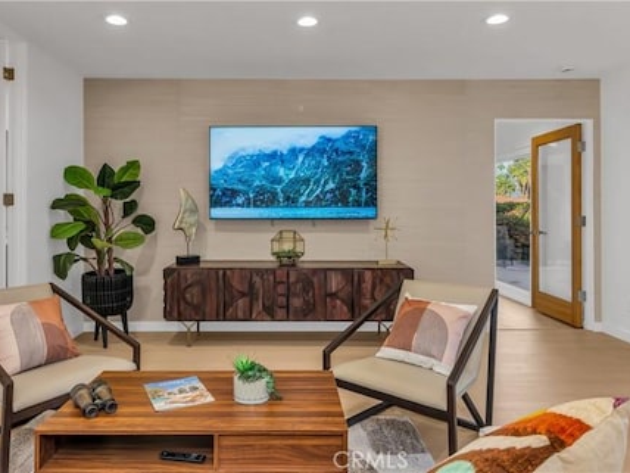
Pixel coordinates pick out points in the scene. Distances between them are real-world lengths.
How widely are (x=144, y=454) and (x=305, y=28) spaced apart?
295 cm

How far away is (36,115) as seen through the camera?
3.77 meters

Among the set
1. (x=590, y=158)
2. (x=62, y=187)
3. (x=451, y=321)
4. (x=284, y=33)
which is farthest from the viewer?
(x=590, y=158)

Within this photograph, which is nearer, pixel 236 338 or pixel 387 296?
pixel 387 296

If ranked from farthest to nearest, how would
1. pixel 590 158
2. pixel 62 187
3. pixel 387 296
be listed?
pixel 590 158 > pixel 62 187 > pixel 387 296

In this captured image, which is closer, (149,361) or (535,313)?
(149,361)

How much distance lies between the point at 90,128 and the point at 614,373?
5.01 meters

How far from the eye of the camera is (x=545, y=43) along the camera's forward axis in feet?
12.6

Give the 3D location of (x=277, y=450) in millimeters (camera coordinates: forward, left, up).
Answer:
(1717, 137, -768)

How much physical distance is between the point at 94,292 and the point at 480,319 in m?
3.14

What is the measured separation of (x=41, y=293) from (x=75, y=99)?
2.47 m

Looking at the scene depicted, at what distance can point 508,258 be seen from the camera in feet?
22.6

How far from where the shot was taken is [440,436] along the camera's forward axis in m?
2.63

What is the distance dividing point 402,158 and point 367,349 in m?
1.91

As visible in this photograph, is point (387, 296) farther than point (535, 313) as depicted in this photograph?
No

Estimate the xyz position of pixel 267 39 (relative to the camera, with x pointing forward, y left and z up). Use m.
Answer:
(3.67, 0.37, 1.52)

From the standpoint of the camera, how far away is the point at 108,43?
3.68 m

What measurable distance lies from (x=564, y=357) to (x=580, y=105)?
254 cm

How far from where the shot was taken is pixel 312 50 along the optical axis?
12.9 feet

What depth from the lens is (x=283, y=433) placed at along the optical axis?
1.72m

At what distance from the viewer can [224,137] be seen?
4617 mm

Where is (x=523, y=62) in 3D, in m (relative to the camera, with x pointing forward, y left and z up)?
(4.32, -1.83, 1.53)

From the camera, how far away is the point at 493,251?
492 cm
